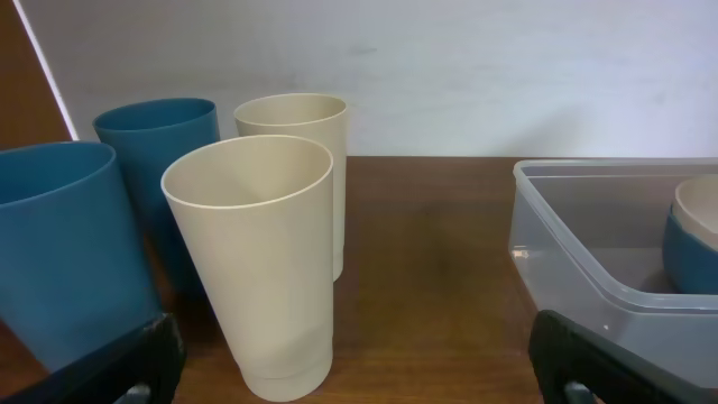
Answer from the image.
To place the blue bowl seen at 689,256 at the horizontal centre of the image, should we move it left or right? left
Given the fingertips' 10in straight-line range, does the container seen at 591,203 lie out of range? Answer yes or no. yes
